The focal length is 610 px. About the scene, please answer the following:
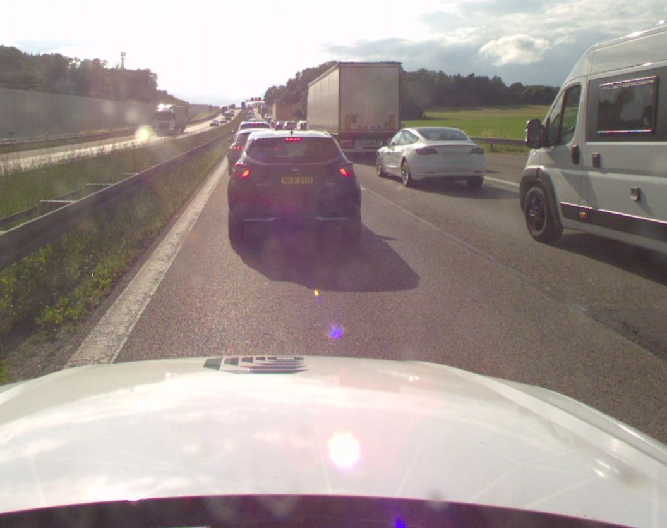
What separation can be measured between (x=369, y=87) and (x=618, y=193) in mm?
19086

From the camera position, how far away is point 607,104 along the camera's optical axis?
263 inches

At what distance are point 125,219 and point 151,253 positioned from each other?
1094 mm

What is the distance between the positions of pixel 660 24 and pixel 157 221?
696 cm

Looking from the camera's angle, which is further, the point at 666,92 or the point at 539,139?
the point at 539,139

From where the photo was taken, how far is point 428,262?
7.12 m

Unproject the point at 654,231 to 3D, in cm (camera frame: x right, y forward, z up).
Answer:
(289, 620, 36)

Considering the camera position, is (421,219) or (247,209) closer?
(247,209)

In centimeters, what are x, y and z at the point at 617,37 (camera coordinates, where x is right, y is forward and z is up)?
(289, 646, 231)

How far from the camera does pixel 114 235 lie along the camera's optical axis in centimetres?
692

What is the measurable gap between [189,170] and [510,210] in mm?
8002

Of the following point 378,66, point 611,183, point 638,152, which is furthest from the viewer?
point 378,66

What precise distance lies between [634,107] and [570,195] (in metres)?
1.23

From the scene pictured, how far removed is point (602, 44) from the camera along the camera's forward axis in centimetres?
674

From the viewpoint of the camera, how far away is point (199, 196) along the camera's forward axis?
12983 millimetres

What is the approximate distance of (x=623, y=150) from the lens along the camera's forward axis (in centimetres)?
642

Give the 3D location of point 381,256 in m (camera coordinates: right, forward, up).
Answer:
(0.50, 7.34, 0.12)

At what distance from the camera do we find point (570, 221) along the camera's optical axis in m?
7.68

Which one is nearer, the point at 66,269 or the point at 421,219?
the point at 66,269

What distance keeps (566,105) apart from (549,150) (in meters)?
0.70

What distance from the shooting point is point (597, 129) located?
22.2 feet

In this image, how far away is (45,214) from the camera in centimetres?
540

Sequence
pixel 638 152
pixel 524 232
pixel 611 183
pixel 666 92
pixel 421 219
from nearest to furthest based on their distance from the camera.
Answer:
1. pixel 666 92
2. pixel 638 152
3. pixel 611 183
4. pixel 524 232
5. pixel 421 219
